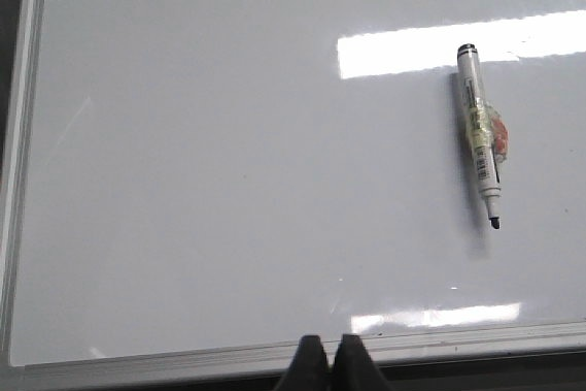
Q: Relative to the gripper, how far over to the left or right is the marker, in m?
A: Right by 0.10 m.
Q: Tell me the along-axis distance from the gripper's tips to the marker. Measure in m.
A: Around 0.26 m.
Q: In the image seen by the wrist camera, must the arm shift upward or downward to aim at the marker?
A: Up.
